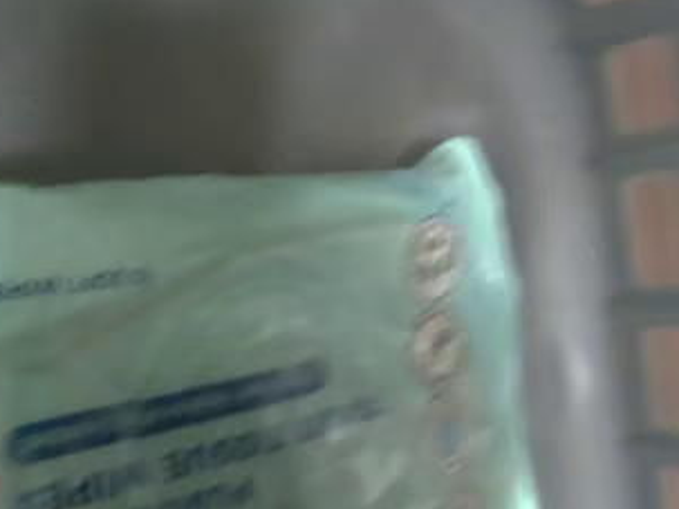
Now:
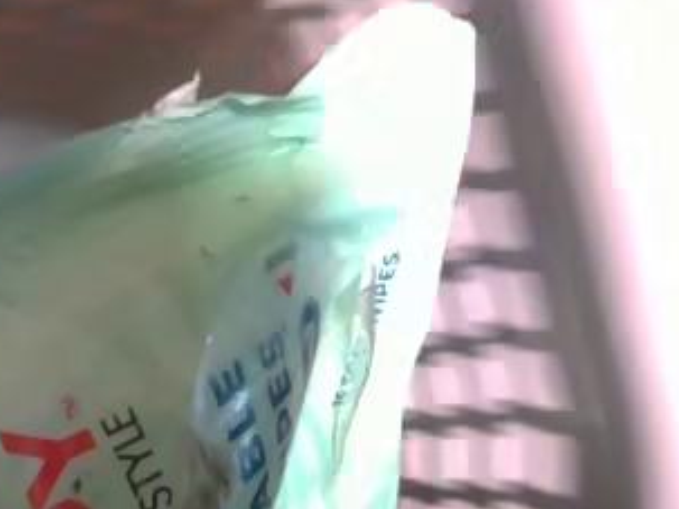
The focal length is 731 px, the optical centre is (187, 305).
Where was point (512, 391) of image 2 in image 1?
out of view
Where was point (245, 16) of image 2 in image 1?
out of view
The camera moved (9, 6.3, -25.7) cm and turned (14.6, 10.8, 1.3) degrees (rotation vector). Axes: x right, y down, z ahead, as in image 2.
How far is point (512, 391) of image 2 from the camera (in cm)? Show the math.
Match in image 1: out of view, so can't triangulate
Depth by eye ≈ 30.9 cm
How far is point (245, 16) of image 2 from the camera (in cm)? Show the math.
Match in image 1: out of view, so can't triangulate
Depth by eye ≈ 34.6 cm
